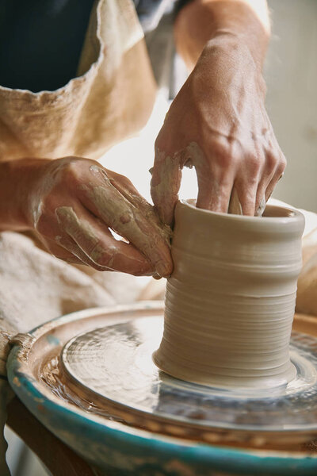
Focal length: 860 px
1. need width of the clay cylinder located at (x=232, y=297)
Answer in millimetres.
108
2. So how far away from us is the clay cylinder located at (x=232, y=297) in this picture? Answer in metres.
0.718
